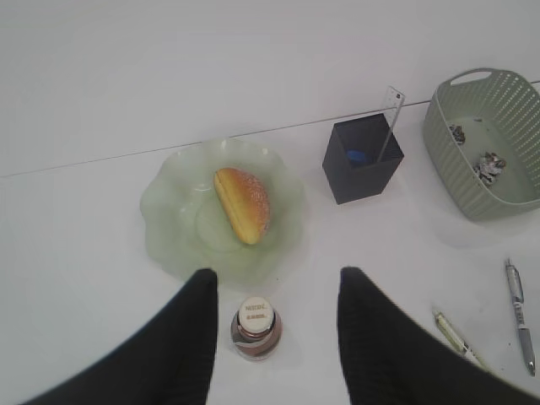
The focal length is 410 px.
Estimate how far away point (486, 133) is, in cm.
67.1
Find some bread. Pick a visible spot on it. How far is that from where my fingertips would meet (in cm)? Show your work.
Where the fingertips would meet: at (278, 298), depth: about 12.0 cm
Bread: at (242, 194), depth: about 54.2 cm
Forward = object depth - fingertip depth = 54.2 - 12.0 = 42.2 cm
Right of the fingertips: about -4.0 cm
Down from the fingertips: about -2.4 cm
Total distance = sqrt(forward^2 + right^2 + down^2) = sqrt(42.2^2 + (-4.0)^2 + (-2.4)^2) = 42.5 cm
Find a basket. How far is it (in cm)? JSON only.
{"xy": [495, 107], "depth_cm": 66.3}
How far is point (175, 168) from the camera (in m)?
0.58
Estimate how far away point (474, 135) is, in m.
0.67
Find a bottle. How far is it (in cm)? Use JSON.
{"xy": [256, 325], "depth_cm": 37.6}
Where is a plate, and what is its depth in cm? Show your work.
Pixel: (190, 234)
Opposite edges: (140, 203), (301, 216)
Apparent span = sqrt((301 - 140)^2 + (216 - 203)^2) = 162 px
Real span: about 21.3 cm
Depth = focal length * real span / apparent span = 410 * 21.3 / 162 = 53.9 cm
